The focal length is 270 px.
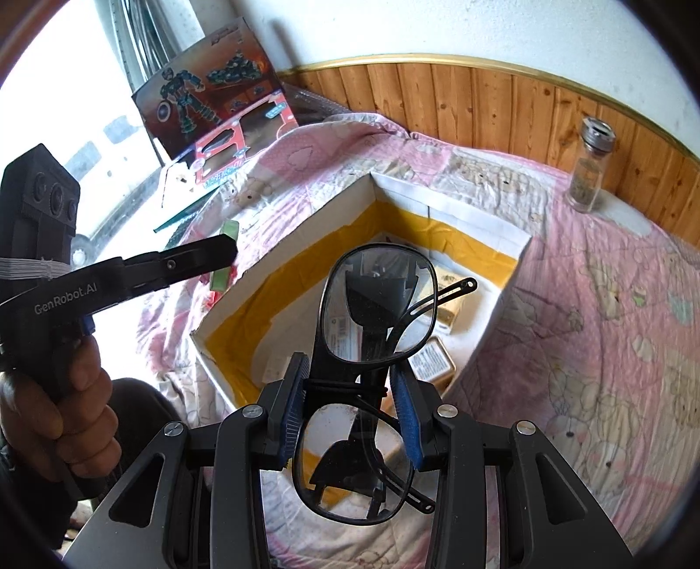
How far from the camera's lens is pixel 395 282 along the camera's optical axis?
12.7 cm

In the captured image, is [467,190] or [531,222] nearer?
[531,222]

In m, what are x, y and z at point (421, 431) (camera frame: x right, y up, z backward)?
(0.021, -0.041, -0.068)

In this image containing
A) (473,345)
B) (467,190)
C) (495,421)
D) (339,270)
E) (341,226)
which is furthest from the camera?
(467,190)

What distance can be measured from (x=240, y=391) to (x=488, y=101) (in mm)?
630

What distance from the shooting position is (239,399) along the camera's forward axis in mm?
201

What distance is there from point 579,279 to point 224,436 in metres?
0.421

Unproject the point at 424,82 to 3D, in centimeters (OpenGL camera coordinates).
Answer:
(16.8, 46.0, -45.1)

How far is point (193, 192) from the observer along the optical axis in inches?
22.48

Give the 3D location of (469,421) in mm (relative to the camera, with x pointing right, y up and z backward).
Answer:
(36, -39, -68)

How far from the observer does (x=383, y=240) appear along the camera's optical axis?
0.391 m

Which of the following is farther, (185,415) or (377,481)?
(185,415)

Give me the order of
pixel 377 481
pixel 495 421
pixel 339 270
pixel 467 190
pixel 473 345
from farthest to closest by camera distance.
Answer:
pixel 467 190 → pixel 473 345 → pixel 495 421 → pixel 339 270 → pixel 377 481

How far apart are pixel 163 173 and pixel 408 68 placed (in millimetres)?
770

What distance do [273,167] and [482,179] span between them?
0.436 meters

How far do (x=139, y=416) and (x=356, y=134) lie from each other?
0.677 m

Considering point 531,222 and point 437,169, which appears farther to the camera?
point 437,169

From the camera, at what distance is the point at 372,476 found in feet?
0.306

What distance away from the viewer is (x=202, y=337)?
9.94 inches

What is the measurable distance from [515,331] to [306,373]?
26.5cm

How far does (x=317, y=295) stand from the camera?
0.359 meters

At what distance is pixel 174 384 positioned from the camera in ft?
1.031

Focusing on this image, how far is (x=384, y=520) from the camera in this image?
0.281ft
